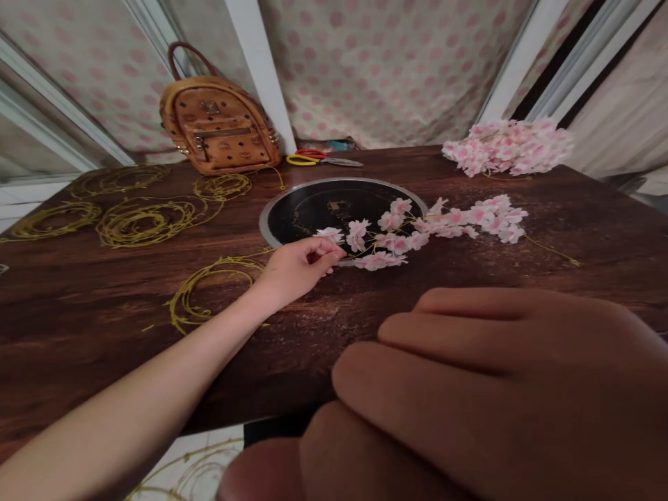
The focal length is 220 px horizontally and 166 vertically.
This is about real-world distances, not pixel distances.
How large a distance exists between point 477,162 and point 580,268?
1.104 feet

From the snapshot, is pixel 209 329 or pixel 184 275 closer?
pixel 209 329

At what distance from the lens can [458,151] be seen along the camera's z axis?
45.3cm

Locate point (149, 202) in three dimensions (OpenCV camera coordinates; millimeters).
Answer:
(-360, -125, 464)

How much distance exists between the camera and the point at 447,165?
0.520 meters

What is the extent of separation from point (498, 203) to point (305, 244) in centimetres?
33.5

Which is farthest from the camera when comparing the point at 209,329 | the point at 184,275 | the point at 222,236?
the point at 222,236

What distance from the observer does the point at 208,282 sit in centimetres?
32.7

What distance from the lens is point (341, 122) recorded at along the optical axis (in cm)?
65.6

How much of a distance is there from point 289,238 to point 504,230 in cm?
35.0

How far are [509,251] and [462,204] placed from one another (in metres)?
0.153

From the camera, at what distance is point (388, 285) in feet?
0.953

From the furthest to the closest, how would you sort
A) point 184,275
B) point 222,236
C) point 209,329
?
point 222,236 > point 184,275 > point 209,329

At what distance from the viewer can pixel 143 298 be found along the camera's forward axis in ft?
1.048

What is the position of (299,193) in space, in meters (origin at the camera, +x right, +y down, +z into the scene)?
(-0.070, -0.158, 0.465)

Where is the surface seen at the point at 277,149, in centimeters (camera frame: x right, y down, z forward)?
(-13.4, -32.2, 53.5)

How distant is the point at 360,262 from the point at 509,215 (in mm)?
265

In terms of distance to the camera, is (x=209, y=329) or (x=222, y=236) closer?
(x=209, y=329)

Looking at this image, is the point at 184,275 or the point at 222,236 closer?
the point at 184,275

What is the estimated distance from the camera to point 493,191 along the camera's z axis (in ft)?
1.420

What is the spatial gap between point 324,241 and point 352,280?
8.2cm

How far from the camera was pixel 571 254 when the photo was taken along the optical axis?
30.6cm

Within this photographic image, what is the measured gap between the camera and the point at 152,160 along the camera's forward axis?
0.708 m
